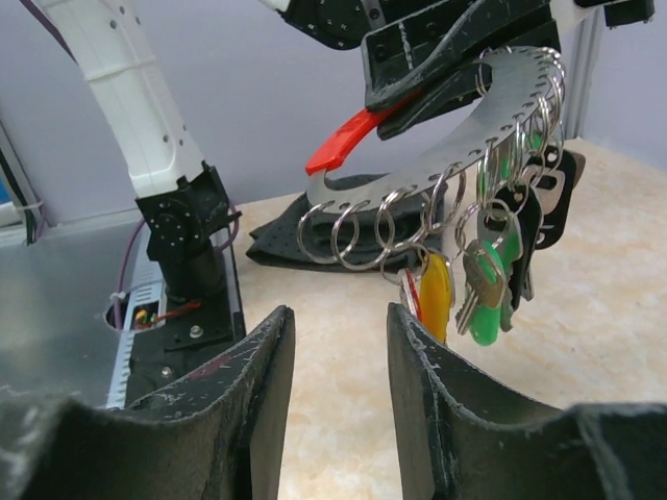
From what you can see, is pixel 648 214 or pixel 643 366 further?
pixel 648 214

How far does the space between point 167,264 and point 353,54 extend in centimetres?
47.6

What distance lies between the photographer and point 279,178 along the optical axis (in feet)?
2.691

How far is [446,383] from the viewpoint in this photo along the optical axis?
0.274 ft

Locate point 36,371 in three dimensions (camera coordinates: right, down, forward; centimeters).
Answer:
(-30.1, 12.3, 46.5)

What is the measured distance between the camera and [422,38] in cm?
24.0

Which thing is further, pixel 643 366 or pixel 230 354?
pixel 643 366

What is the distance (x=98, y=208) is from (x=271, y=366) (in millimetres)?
784

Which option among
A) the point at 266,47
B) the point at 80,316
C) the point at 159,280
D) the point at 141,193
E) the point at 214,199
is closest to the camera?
the point at 141,193

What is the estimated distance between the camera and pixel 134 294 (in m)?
0.570

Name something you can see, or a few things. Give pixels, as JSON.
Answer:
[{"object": "keyring", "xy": [474, 115]}]

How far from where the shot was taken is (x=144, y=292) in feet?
1.873

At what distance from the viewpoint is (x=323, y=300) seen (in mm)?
522

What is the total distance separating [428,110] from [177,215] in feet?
1.027

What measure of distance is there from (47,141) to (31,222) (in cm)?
13.5

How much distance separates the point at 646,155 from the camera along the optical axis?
0.767m

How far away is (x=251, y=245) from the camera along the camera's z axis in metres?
0.606

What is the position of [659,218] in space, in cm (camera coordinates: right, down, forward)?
(44.9, -4.4, 59.6)
